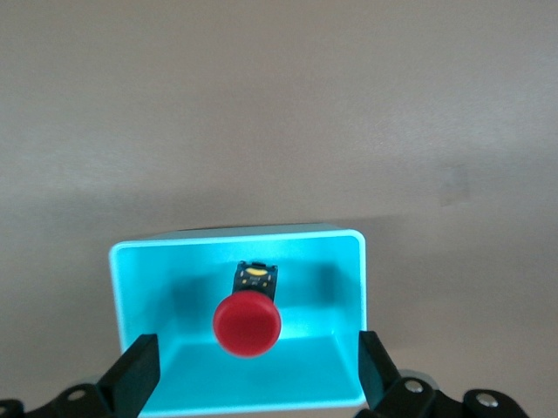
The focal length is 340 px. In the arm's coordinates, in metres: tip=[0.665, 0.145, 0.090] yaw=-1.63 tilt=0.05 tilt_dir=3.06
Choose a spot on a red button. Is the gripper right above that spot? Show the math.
Red button: pixel (248, 324)
Spot straight below the gripper: (262, 323)
Error right in the picture ~ -0.007 m
Error up in the picture ~ 0.000 m
Picture right, in the arm's axes = (cos(yaw), sin(yaw)) = (cos(-1.63), sin(-1.63)) = (-0.059, -0.998)
Picture up, in the arm's axes = (-sin(yaw), cos(yaw)) = (0.998, -0.059)
Move = error right * picture right + error up * picture up = -0.007 * (-0.059, -0.998) + 0.000 * (0.998, -0.059) = (0.000, 0.007) m
Goal = tip + move = (0.665, 0.145) + (0.000, 0.007) = (0.665, 0.152) m
Length of the move = sqrt(0.000**2 + 0.007**2) = 0.007 m
Lined up (within 0.02 m)? 0.007 < 0.02, so yes
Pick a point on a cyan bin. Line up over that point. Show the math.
Cyan bin: pixel (236, 238)
Spot straight below the gripper: (262, 323)
Error right in the picture ~ -0.013 m
Error up in the picture ~ 0.045 m
Picture right, in the arm's axes = (cos(yaw), sin(yaw)) = (cos(-1.63), sin(-1.63)) = (-0.059, -0.998)
Picture up, in the arm's axes = (-sin(yaw), cos(yaw)) = (0.998, -0.059)
Move = error right * picture right + error up * picture up = -0.013 * (-0.059, -0.998) + 0.045 * (0.998, -0.059) = (0.046, 0.010) m
Goal = tip + move = (0.665, 0.145) + (0.046, 0.010) = (0.711, 0.155) m
Length of the move = sqrt(0.046**2 + 0.010**2) = 0.047 m
Lined up before the move (within 0.02 m)? 0.047 >= 0.02, so no
